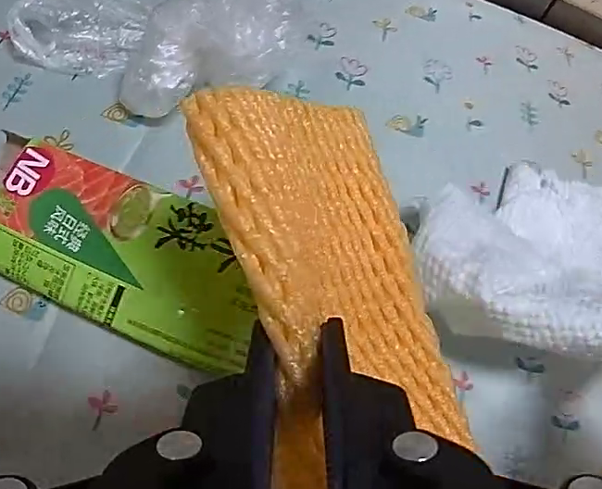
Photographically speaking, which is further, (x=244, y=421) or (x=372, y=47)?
(x=372, y=47)

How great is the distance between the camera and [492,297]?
0.178m

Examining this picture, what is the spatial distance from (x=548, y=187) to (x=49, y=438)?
23.8 cm

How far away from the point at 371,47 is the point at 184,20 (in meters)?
0.118

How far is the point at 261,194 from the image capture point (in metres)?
0.127

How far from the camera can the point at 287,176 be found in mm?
132

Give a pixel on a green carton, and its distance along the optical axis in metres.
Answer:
(91,234), 0.195 metres

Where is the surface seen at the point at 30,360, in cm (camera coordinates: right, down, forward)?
(-9.8, 4.4, 18.9)

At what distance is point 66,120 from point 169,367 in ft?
0.400

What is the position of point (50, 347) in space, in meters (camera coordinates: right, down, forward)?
(-0.091, 0.039, 0.192)

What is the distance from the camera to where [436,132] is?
278 mm

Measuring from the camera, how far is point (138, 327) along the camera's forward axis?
189mm

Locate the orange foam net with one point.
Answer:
(315, 215)

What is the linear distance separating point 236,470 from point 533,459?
17.4 centimetres

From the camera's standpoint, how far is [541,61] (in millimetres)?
330

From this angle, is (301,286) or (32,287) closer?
(301,286)

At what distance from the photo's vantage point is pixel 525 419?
0.216 m

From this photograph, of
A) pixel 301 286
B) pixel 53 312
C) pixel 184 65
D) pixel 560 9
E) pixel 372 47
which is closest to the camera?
pixel 301 286

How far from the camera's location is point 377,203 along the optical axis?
5.94 inches
